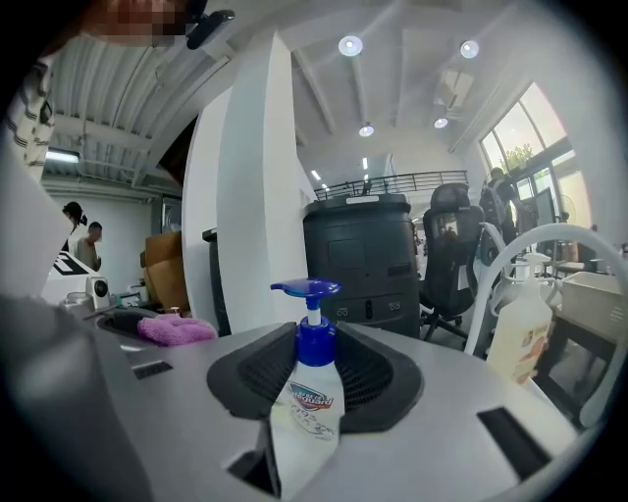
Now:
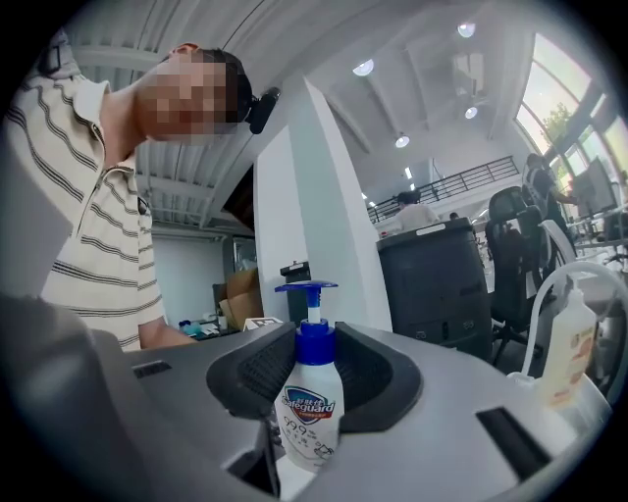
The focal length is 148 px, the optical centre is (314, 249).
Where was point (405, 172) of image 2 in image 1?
[362, 161]
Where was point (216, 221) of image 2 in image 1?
[150, 178]
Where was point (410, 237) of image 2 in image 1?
[339, 205]
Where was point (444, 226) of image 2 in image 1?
[377, 199]
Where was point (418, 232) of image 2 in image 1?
[348, 200]
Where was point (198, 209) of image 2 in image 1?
[133, 163]
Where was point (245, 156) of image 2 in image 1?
[190, 106]
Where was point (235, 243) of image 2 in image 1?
[164, 205]
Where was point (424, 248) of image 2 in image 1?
[354, 221]
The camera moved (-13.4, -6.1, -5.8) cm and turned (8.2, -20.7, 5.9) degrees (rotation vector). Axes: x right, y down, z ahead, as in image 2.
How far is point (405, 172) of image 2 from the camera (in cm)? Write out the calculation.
In image 1: (362, 161)
Lens distortion: too large to triangulate
Estimated depth ≈ 489.1 cm
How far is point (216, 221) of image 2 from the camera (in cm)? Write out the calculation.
In image 1: (150, 178)
Lens distortion: too large to triangulate
Estimated depth ≈ 280.6 cm
